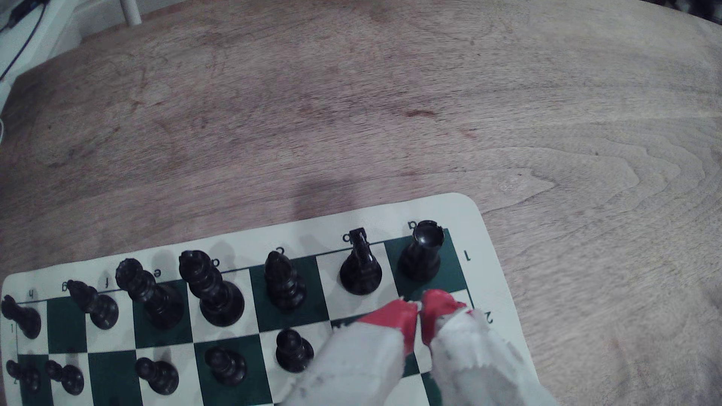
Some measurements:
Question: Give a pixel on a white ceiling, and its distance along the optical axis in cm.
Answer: Not in the image

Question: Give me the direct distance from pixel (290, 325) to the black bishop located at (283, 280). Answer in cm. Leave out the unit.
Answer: 3.2

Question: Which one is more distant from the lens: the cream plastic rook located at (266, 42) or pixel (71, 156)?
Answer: Not in this picture

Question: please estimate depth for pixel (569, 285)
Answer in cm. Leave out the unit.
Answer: 25.0

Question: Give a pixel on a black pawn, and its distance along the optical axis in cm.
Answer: (292, 350), 19.9 cm

